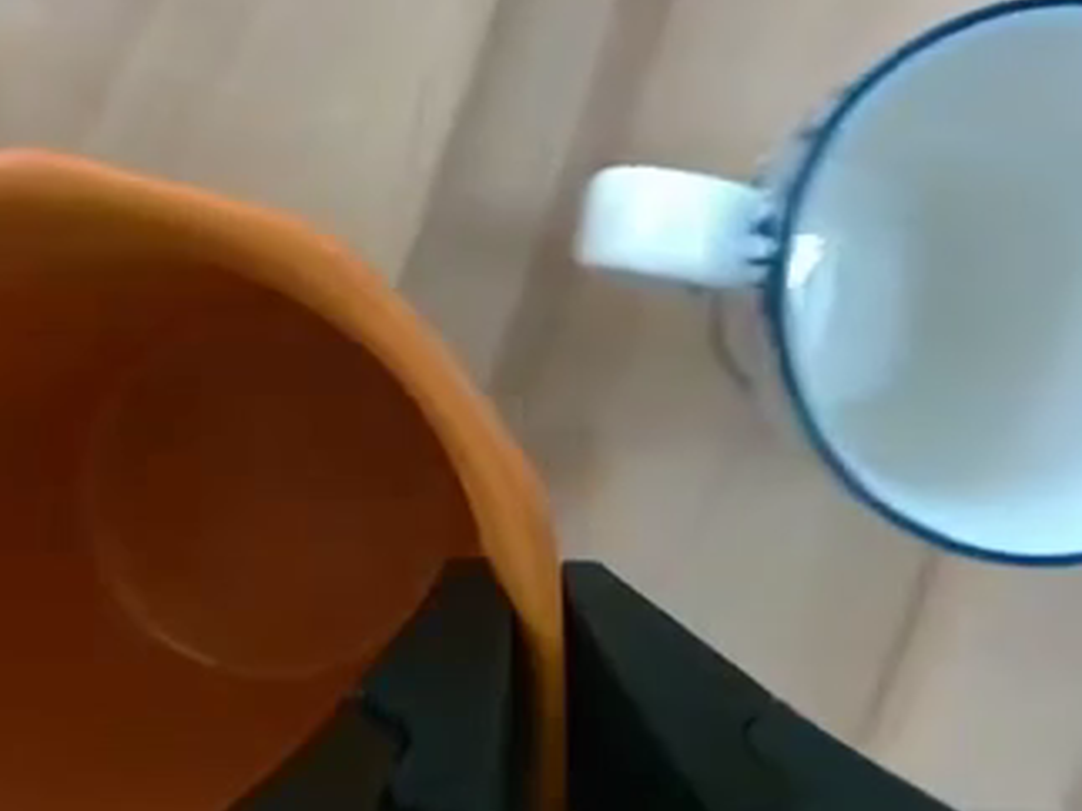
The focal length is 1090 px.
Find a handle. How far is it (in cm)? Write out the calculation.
Position in the image: (671, 222)
Edge pixels: (585, 208), (776, 244)
Size in pixels = sqrt((776 - 585)^2 + (244 - 208)^2) = 194 px
True size ≈ 3.1 cm
Depth = focal length * true size / size in pixels = 1090 * 3.1 / 194 = 17.4 cm
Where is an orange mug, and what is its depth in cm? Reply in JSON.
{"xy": [61, 464], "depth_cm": 15.6}
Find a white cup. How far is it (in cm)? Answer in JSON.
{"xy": [993, 172], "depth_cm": 17.1}
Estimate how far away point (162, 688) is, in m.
0.16
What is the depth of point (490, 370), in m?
0.27
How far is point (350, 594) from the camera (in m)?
0.16
